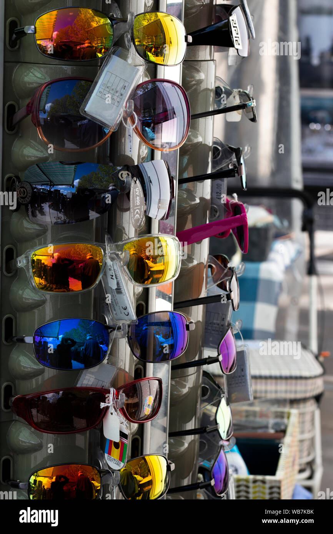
**Question:** How far from the camera would you say the blue mirrored lens seen at 71,344 is?
**Answer:** 68.2 cm

**Question:** Kindly provide the distance between the blue mirrored lens seen at 71,344 and the hanging paper tag seen at 110,92.
**Answer:** 20.7 cm

**Question:** depth from camera for the purple gradient lens seen at 162,113
**Answer:** 69.1 cm

**Question:** Measure the straight-line distance from the purple gradient lens seen at 162,113 to the yellow mirrored lens seen at 74,33.
**Answer:** 9.8 cm

**Question:** How far from the camera would you say the hanging paper tag seen at 110,92 is?
**Answer:** 64.7 cm

**Question:** Give me the depth of point 39,65.
**Answer:** 68.7 cm

